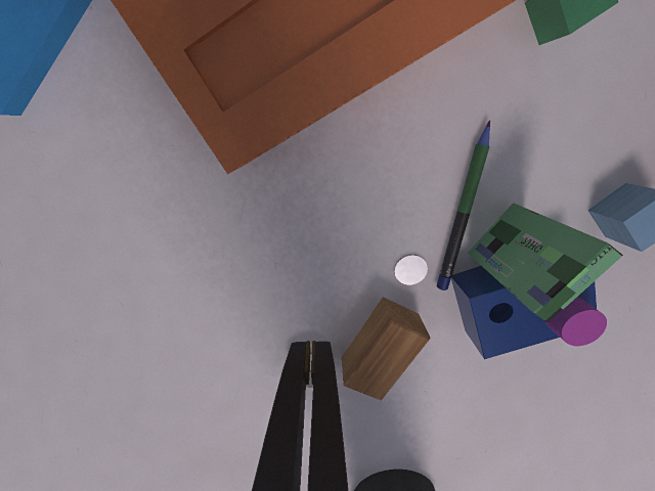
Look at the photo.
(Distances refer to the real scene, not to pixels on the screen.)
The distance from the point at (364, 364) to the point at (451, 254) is 10.2cm.
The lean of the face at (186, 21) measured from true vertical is 90 degrees.
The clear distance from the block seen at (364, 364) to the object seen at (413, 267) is 1.7cm.
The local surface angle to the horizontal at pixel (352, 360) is 90 degrees.
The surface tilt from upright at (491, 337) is 90 degrees.
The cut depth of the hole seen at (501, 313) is 1.1cm.
